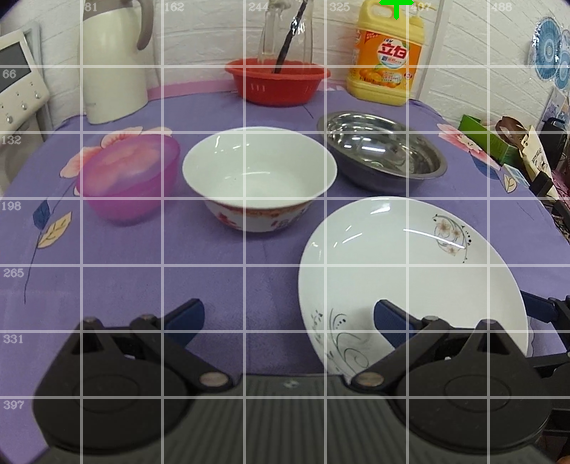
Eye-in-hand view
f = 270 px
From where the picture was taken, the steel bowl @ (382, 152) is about 287 millimetres away.
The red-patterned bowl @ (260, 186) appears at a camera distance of 228 millimetres.
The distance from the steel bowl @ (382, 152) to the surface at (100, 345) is 308 millimetres.
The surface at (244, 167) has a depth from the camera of 230 millimetres.
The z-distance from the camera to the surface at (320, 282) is 156 millimetres.
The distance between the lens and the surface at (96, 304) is 145 millimetres.
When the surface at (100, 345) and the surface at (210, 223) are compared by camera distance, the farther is the surface at (210, 223).
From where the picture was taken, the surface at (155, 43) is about 375 millimetres away.
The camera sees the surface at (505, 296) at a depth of 158 millimetres.
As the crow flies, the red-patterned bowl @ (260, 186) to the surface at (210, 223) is 55 millimetres.
